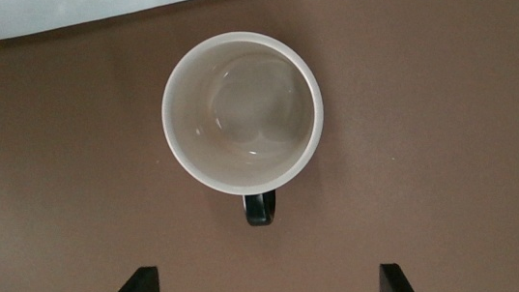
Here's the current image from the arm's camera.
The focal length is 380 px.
For the fingertips to be even with the white mug at (244, 113), the arm must advance 147 millimetres.
Laterally, the white mug at (244, 113) lies away from the gripper tips by 29 millimetres to the left.
In tool coordinates, the vertical delta from the gripper's pointing axis to the white mug at (244, 113) is 60 millimetres up.
